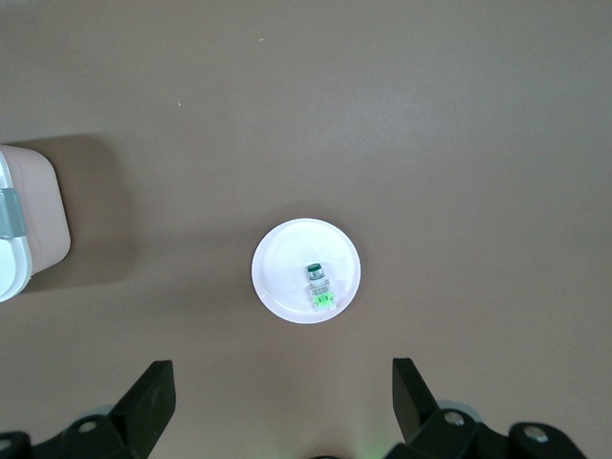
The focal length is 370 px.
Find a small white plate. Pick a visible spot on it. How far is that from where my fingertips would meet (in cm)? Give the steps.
Where the fingertips would meet: at (283, 365), depth ≈ 16.4 cm
Small white plate: at (300, 243), depth ≈ 63.1 cm
Forward = object depth - fingertip depth = 63.1 - 16.4 = 46.7 cm
Right of the fingertips ≈ -0.2 cm
Down from the fingertips ≈ -3.9 cm
Distance = √(forward² + right² + down²) = √(46.7² + (-0.2)² + (-3.9)²) = 46.9 cm
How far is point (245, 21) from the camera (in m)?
0.577
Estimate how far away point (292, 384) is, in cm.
68.2
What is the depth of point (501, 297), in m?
0.646
